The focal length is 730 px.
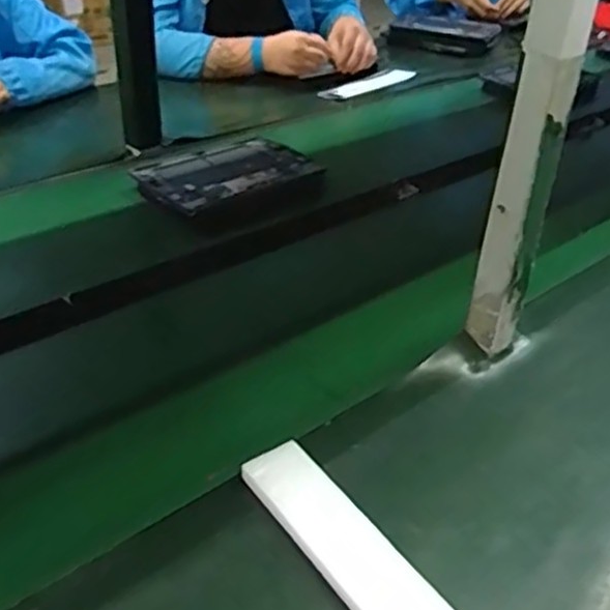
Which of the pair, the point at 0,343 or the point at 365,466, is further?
the point at 0,343

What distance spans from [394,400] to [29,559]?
352 millimetres

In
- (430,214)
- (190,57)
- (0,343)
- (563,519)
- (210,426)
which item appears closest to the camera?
(563,519)

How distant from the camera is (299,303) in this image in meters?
0.939

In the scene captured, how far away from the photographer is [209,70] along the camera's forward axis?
143.5 cm

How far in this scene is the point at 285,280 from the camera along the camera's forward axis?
95.1 cm

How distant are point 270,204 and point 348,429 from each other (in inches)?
17.13

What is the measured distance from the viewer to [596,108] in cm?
154.5

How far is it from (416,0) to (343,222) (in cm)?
123.5

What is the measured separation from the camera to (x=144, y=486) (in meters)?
0.606

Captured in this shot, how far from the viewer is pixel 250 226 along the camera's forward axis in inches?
38.77

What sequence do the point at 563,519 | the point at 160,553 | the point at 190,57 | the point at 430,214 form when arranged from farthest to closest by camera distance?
the point at 190,57 → the point at 430,214 → the point at 563,519 → the point at 160,553

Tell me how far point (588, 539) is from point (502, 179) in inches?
12.99

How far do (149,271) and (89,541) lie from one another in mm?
391

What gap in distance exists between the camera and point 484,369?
76.2 centimetres

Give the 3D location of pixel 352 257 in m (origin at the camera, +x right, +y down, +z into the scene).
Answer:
(0.068, -0.063, 1.012)

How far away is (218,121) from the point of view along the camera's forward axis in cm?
141.3

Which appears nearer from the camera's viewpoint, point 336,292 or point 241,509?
point 241,509

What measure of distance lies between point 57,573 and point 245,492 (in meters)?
0.157

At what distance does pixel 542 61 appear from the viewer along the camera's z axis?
2.016 ft

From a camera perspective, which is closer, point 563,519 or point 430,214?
point 563,519

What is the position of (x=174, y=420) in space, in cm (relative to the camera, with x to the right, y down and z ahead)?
(-11.9, 10.8, 67.7)

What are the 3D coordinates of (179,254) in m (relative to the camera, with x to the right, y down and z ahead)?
(-0.153, -0.061, 0.925)
